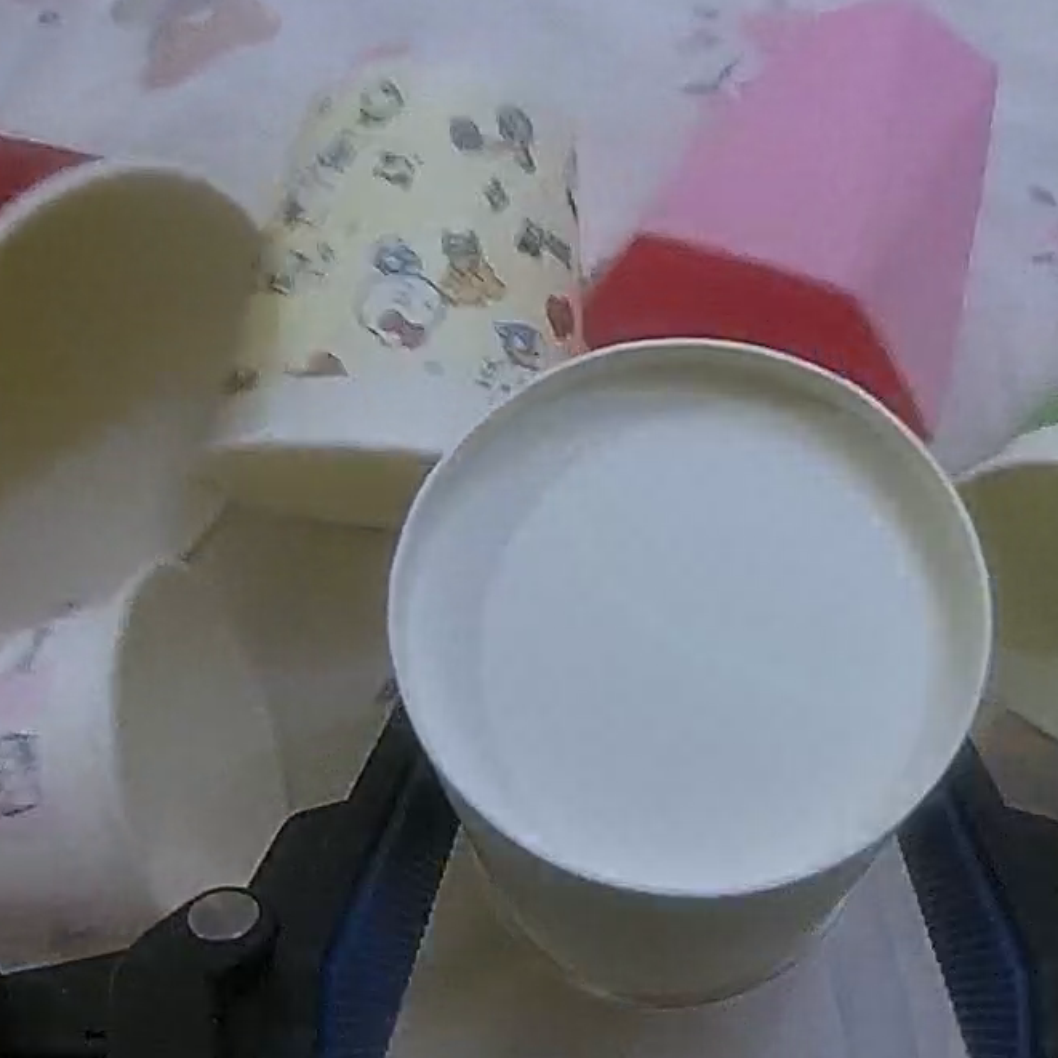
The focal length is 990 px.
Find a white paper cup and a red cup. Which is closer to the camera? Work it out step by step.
White paper cup: pixel (689, 601), depth ≈ 8.4 cm
Red cup: pixel (13, 319), depth ≈ 12.4 cm
Comparison: 8.4 < 12.4
Closer: white paper cup
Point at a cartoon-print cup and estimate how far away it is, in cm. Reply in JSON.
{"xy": [423, 247], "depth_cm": 14.2}
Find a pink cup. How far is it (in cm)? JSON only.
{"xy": [813, 226], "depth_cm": 15.5}
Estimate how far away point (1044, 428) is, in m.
0.153
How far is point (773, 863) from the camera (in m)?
0.074
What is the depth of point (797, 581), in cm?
8.5
